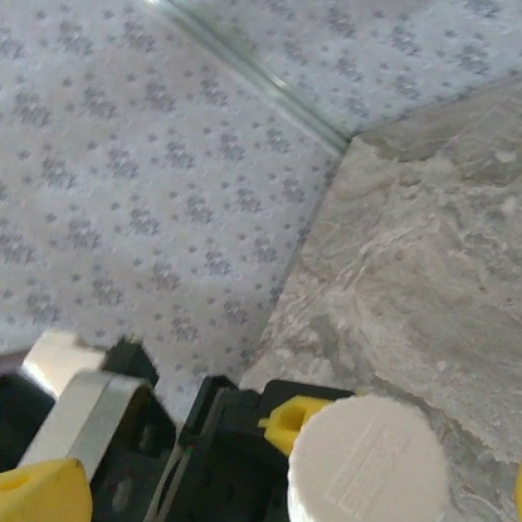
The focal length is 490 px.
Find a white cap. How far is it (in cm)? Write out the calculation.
Pixel: (366, 477)
Edges: (288, 493), (447, 493)
Apparent span = 447 - 288 = 159 px
Actual span ≈ 3.9 cm
Distance from the camera = focal length * actual span / apparent span = 490 * 3.9 / 159 = 12.0 cm
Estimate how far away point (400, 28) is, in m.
0.591
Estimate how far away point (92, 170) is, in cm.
68.7
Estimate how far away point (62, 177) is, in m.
0.668
